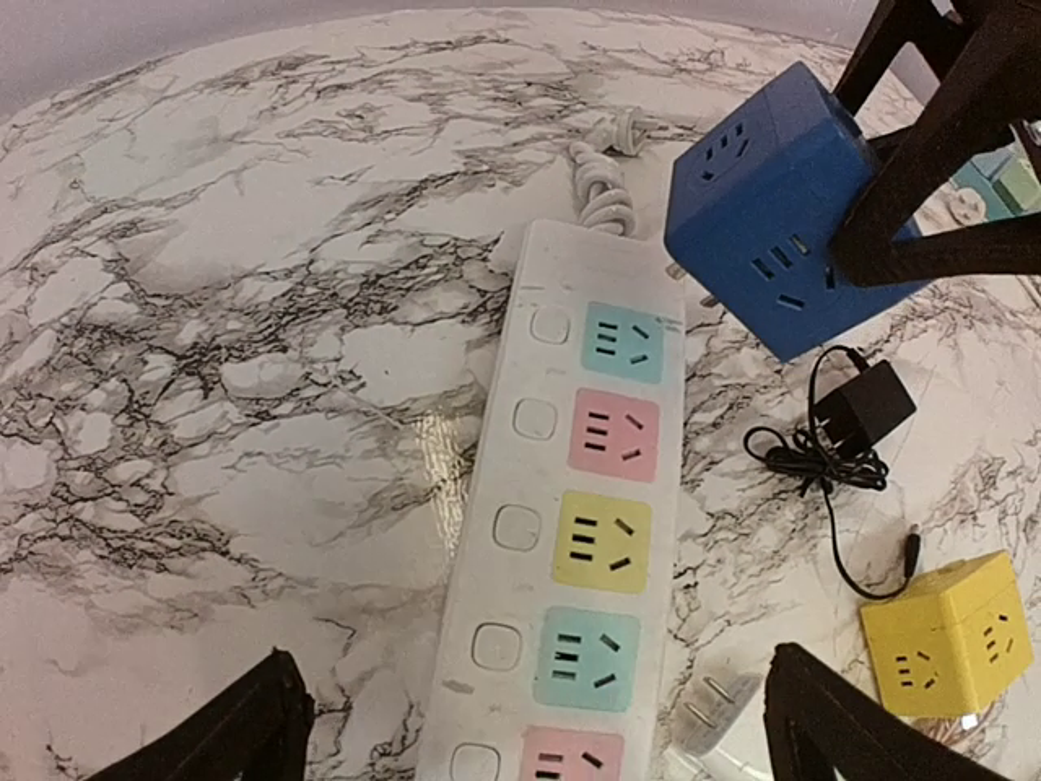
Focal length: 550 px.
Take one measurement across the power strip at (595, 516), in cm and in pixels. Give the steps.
Actual size ≈ 7.5 cm
Edges: (470, 499), (673, 527)
Size in pixels = sqrt((673 - 470)^2 + (527 - 499)^2) = 205 px
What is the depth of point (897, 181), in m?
0.098
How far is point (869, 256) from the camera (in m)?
0.114
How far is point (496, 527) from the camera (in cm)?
18.5
